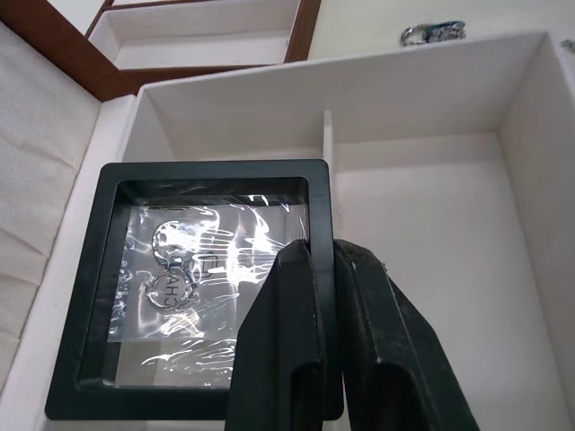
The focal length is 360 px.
Q1. Determine the distance from the point at (329, 314) to the point at (197, 113). (in inches)
A1. 4.8 inches

Q2. Estimate the distance from the camera to the point at (23, 203). (in inches)
A2. 5.4 inches

Q3. Distance of the point at (358, 45) relative to the point at (23, 203), in inches?
A3. 8.2 inches

Q4. Is it the point at (197, 113) or the point at (173, 14) that's closer to the camera?
A4. The point at (197, 113)

Q5. depth of the point at (160, 124)
(in inches)
A5. 6.8 inches

